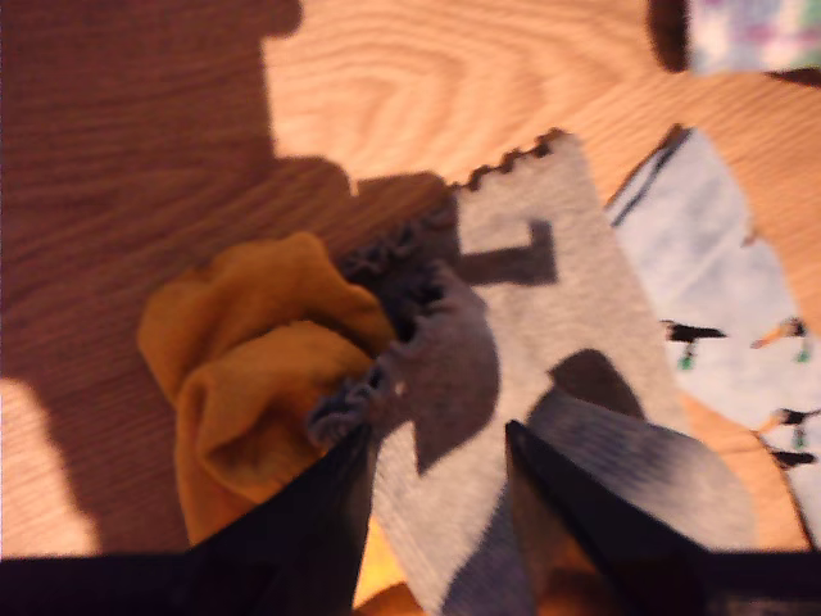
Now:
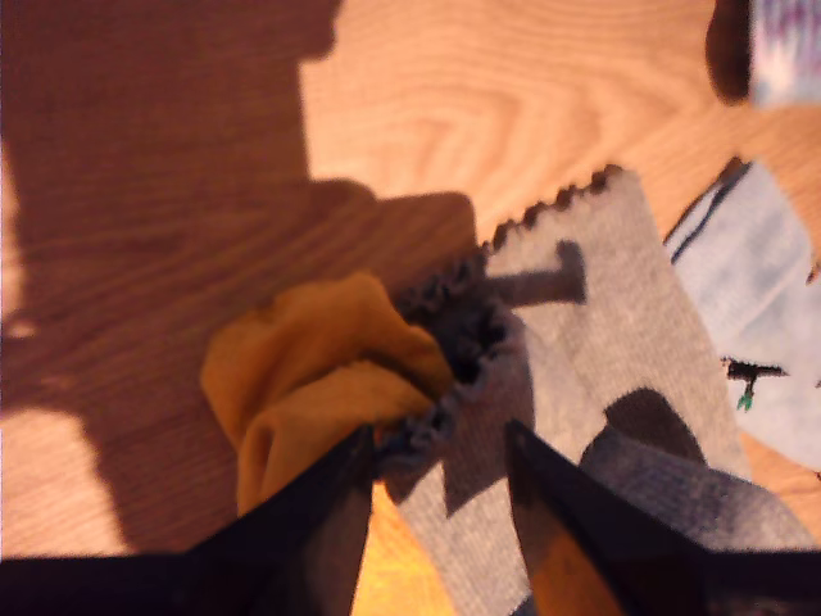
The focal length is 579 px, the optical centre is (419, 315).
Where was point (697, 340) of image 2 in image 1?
[637, 302]
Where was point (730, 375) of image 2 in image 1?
[669, 336]
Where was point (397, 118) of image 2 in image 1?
[338, 76]
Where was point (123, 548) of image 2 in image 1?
[63, 512]
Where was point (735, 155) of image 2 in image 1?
[676, 122]
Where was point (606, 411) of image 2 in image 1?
[549, 371]
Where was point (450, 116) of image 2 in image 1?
[394, 75]
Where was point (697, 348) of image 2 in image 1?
[637, 310]
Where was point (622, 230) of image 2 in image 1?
[565, 193]
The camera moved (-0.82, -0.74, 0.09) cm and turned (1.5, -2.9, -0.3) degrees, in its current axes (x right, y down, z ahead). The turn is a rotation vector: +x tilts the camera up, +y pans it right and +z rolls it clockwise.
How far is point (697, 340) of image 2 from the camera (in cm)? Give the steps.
In image 1: (637, 302)
Lens distortion: small
Without the rotation = (637, 302) rotated by (-1.5, 2.9, 0.3) degrees = (671, 318)
Parallax in x = 671 - 697 = -26 px
Pixels from centre = 671 - 419 = 252 px
Depth = (focal length × move right - pixels from centre × move ahead) / parallax = (579 × (-0.82) - 252 × 0.09) / (-26) = (-474.78 - 22.68) / (-26) = -497.46 / (-26) = 19.1 cm
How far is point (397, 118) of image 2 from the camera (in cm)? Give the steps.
In image 1: (338, 76)
Lens distortion: small
Without the rotation = (338, 76) rotated by (-1.5, 2.9, 0.3) degrees = (370, 95)
Parallax in x = 370 - 397 = -27 px
Pixels from centre = 370 - 419 = -49 px
Depth = (focal length × move right - pixels from centre × move ahead) / parallax = (579 × (-0.82) - (-49) × 0.09) / (-27) = (-474.78 - (-4.41)) / (-27) = -470.37 / (-27) = 17.4 cm
